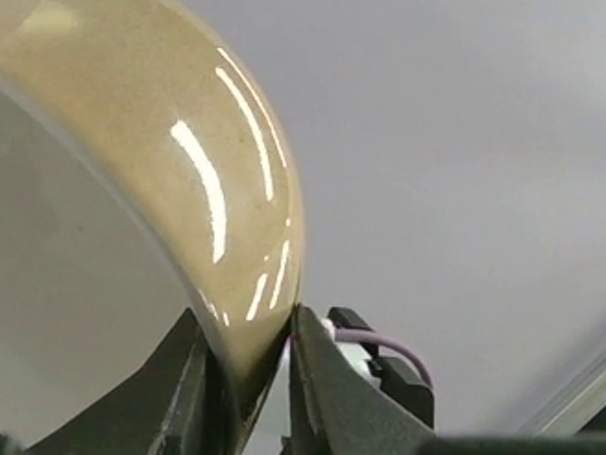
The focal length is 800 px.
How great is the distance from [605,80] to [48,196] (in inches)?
31.92

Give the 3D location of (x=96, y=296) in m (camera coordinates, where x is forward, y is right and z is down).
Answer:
(0.181, -0.048, 0.016)

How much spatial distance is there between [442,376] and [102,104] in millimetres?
833

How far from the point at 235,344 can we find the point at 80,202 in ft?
0.232

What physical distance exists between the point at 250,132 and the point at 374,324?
74.8cm

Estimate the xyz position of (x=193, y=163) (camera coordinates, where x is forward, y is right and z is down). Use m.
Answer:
(0.120, -0.017, -0.010)

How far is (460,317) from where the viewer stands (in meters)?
0.894

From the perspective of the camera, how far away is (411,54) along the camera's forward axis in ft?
2.661

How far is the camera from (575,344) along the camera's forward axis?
3.088ft

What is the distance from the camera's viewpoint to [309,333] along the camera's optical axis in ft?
0.403

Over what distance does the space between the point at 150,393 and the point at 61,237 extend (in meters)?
0.094

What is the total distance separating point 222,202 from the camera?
0.403 ft

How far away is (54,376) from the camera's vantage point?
0.183 metres

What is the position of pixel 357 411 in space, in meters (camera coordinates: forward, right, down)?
(0.092, 0.006, 0.021)

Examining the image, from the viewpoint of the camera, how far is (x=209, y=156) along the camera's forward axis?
124mm

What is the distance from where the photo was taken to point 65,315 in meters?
0.184

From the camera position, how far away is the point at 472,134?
2.780 ft

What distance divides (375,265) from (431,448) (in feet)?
2.694
